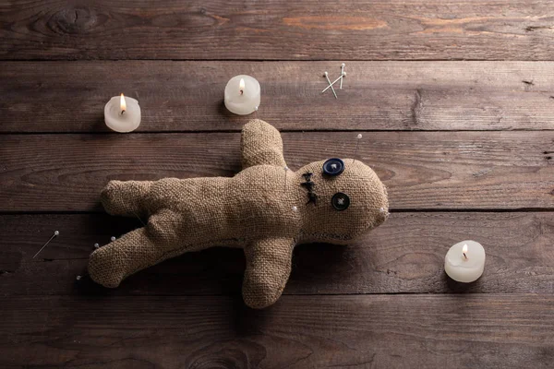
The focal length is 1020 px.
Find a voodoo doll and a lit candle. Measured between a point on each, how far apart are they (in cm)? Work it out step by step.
Voodoo doll: pixel (244, 214), depth ≈ 99.6 cm
Lit candle: pixel (464, 261), depth ≈ 101.8 cm
Offset in the image plane ≈ 22.4 cm
Depth offset = 101.8 - 99.6 = 2.2 cm
Distance = √(offset in the image plane² + depth offset²) = √(22.4² + 2.2²) = 22.5 cm
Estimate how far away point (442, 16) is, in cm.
121.4
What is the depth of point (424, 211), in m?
1.070
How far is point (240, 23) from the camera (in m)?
1.198
